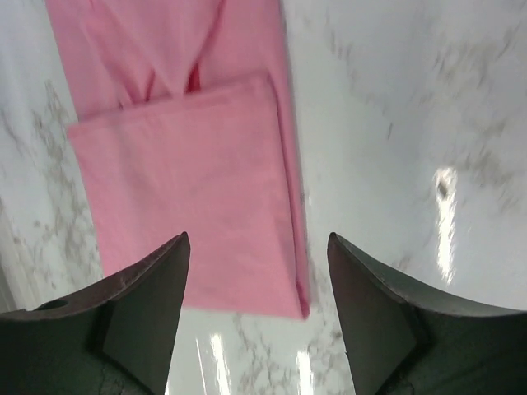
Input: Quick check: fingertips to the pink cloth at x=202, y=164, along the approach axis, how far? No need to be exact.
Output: Roughly 0.13 m.
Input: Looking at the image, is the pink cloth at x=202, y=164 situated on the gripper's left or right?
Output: Should be left.
